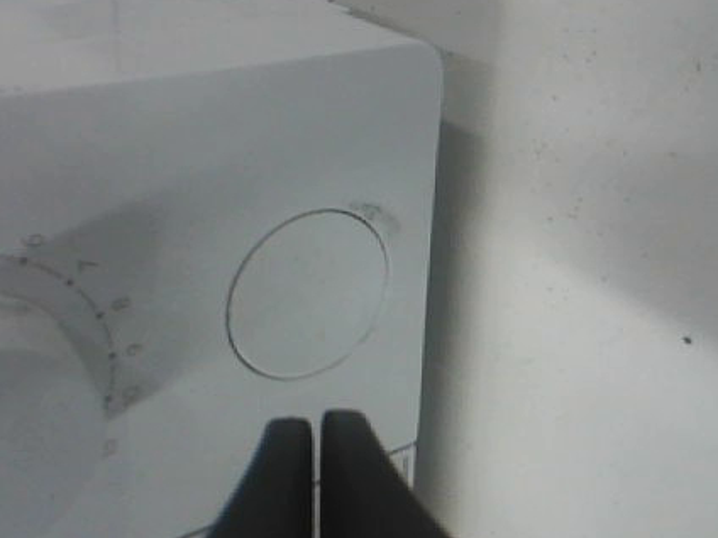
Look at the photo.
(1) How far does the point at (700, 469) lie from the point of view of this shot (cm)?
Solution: 13.6 cm
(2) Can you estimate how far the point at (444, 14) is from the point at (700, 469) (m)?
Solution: 0.098 m
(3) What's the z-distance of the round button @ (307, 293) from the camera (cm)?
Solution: 15.2 cm
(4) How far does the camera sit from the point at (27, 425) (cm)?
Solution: 11.7 cm
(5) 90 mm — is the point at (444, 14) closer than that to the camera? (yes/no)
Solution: no
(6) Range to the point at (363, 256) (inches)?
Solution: 6.1 in
